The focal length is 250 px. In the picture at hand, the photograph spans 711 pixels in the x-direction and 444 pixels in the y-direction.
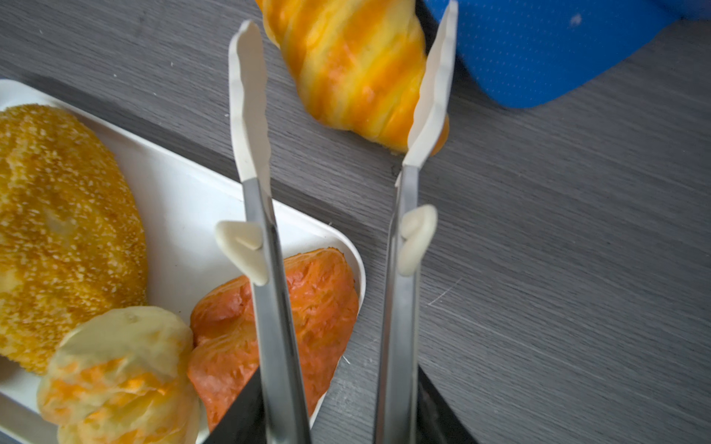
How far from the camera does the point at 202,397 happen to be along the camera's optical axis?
134 millimetres

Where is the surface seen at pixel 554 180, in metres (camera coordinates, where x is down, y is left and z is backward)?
(-0.027, -0.140, -0.163)

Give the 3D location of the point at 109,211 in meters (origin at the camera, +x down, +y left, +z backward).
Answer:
(-0.007, 0.137, -0.148)

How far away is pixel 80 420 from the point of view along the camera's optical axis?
11.3 cm

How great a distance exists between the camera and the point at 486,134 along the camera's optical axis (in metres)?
0.164

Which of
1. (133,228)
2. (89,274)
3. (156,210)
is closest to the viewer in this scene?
(89,274)

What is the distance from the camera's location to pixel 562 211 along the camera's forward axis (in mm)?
163

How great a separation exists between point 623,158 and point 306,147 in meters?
0.206

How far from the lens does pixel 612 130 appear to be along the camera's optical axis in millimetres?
159

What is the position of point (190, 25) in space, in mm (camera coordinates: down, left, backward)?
(-132, 106, -176)

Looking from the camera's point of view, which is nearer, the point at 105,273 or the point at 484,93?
the point at 105,273

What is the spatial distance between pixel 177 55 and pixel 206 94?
0.034m

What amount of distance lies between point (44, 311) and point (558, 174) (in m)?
0.306

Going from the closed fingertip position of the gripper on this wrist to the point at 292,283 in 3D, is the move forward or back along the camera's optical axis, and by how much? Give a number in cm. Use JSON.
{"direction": "forward", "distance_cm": 5.7}

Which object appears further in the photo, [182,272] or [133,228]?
[182,272]

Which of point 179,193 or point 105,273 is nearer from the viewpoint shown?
point 105,273

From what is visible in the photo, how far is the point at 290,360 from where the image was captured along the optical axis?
0.067m

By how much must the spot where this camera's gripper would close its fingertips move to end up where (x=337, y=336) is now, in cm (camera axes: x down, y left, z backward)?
(1.1, 0.0, -5.0)

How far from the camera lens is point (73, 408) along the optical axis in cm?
11.0

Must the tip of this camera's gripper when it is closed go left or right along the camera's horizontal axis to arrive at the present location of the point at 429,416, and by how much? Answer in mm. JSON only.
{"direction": "right", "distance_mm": 24}

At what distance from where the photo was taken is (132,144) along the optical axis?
0.179 m

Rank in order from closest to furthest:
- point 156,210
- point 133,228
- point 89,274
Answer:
point 89,274 < point 133,228 < point 156,210

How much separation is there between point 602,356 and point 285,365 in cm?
21.6

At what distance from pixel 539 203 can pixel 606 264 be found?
57 mm

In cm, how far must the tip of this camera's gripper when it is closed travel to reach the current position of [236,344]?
7.2

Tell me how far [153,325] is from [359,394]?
0.440 ft

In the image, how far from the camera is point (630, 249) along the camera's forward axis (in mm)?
161
